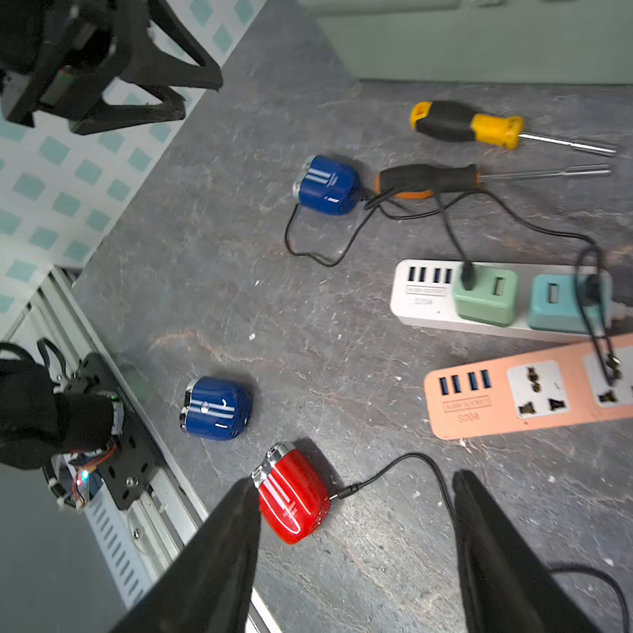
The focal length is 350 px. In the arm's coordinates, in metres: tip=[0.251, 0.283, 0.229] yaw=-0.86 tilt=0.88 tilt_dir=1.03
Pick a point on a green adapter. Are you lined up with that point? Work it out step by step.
Green adapter: pixel (483, 295)
Where the gripper would land if lowered straight down: (450, 469)
Error right in the picture ≈ 0.041 m
Error up in the picture ≈ 0.103 m
Picture right, in the arm's axes = (cos(yaw), sin(yaw)) = (cos(-0.86), sin(-0.86)) = (0.652, -0.758)
Picture up, in the arm's axes = (-sin(yaw), cos(yaw)) = (0.758, 0.652)
Move = error right × picture right + error up × picture up = 0.041 × (0.652, -0.758) + 0.103 × (0.758, 0.652) = (0.105, 0.036) m
Goal = tip + move = (0.251, 0.283) + (0.105, 0.036) = (0.356, 0.319) m
Length of the move = √(0.105² + 0.036²) = 0.111 m
Lined up (within 0.02 m)? 0.111 ≥ 0.02, so no
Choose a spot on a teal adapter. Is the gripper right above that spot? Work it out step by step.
Teal adapter: pixel (560, 304)
Where the gripper would land if lowered straight down: (450, 469)
Error right in the picture ≈ 0.084 m
Error up in the picture ≈ 0.093 m
Picture right, in the arm's axes = (cos(yaw), sin(yaw)) = (cos(-0.86), sin(-0.86)) = (0.652, -0.758)
Picture up, in the arm's axes = (-sin(yaw), cos(yaw)) = (0.758, 0.652)
Move = error right × picture right + error up × picture up = 0.084 × (0.652, -0.758) + 0.093 × (0.758, 0.652) = (0.125, -0.003) m
Goal = tip + move = (0.251, 0.283) + (0.125, -0.003) = (0.376, 0.280) m
Length of the move = √(0.125² + (-0.003)²) = 0.125 m
Lined up (within 0.02 m)? 0.125 ≥ 0.02, so no
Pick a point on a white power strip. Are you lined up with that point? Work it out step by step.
White power strip: pixel (423, 298)
Where the gripper would land if lowered straight down: (450, 469)
Error right in the picture ≈ -0.006 m
Error up in the picture ≈ 0.125 m
Picture right, in the arm's axes = (cos(yaw), sin(yaw)) = (cos(-0.86), sin(-0.86)) = (0.652, -0.758)
Picture up, in the arm's axes = (-sin(yaw), cos(yaw)) = (0.758, 0.652)
Move = error right × picture right + error up × picture up = -0.006 × (0.652, -0.758) + 0.125 × (0.758, 0.652) = (0.091, 0.086) m
Goal = tip + move = (0.251, 0.283) + (0.091, 0.086) = (0.342, 0.369) m
Length of the move = √(0.091² + 0.086²) = 0.125 m
Lined up (within 0.02 m)? 0.125 ≥ 0.02, so no
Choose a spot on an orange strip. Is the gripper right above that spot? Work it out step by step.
Orange strip: pixel (554, 383)
Where the gripper would land if lowered straight down: (450, 469)
Error right in the picture ≈ 0.080 m
Error up in the picture ≈ 0.055 m
Picture right, in the arm's axes = (cos(yaw), sin(yaw)) = (cos(-0.86), sin(-0.86)) = (0.652, -0.758)
Picture up, in the arm's axes = (-sin(yaw), cos(yaw)) = (0.758, 0.652)
Move = error right × picture right + error up × picture up = 0.080 × (0.652, -0.758) + 0.055 × (0.758, 0.652) = (0.094, -0.025) m
Goal = tip + move = (0.251, 0.283) + (0.094, -0.025) = (0.345, 0.258) m
Length of the move = √(0.094² + (-0.025)²) = 0.097 m
Lined up (within 0.02 m)? 0.097 ≥ 0.02, so no
